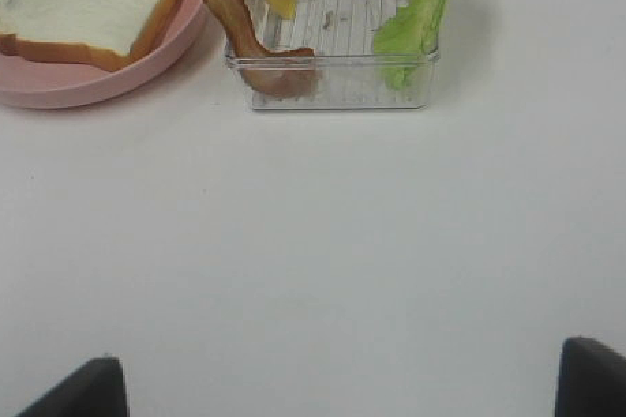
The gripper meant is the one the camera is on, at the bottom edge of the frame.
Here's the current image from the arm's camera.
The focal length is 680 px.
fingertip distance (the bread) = 438 millimeters
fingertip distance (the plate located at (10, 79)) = 438 millimeters
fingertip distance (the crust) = 435 millimeters
